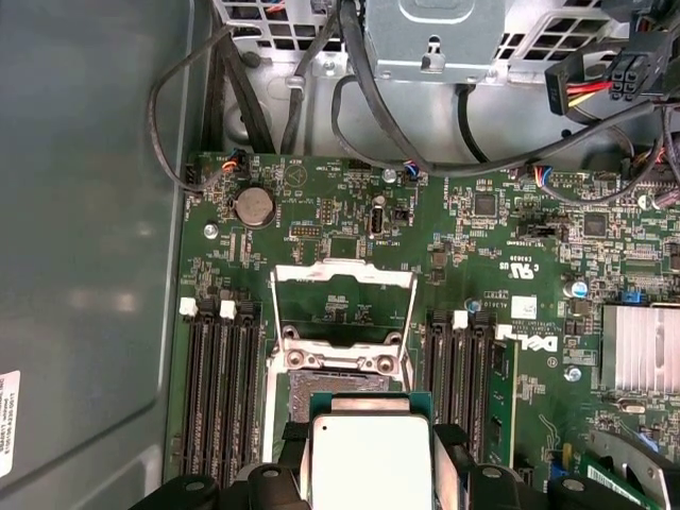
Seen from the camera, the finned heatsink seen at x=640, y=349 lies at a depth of 0.207 m.
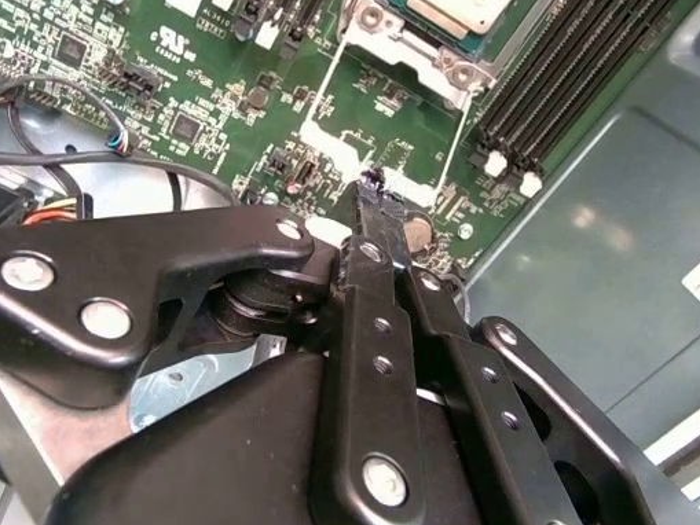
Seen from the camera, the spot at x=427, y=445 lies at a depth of 0.083 m.
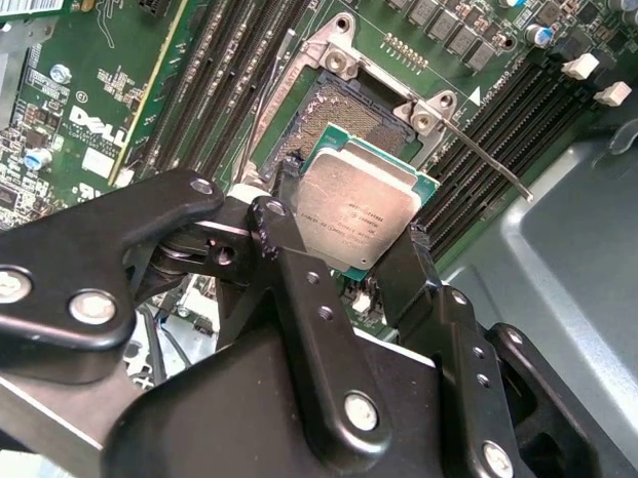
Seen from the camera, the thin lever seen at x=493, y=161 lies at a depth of 0.189 m.
